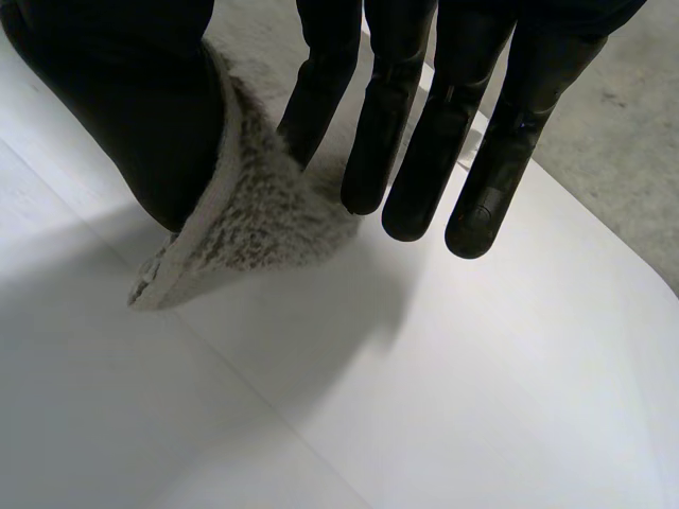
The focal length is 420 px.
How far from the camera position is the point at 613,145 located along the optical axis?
1.721 ft

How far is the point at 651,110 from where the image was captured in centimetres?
49.6

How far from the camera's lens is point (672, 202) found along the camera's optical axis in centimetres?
52.0

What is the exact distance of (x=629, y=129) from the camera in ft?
1.679

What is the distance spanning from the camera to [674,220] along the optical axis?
52.6 cm

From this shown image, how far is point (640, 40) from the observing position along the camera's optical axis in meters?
0.478

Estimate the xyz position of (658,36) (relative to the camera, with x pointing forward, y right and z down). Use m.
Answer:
(0.471, 0.366, -0.244)

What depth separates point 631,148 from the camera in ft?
1.700

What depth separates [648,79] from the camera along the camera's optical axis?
48.7 centimetres

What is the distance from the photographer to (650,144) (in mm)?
508
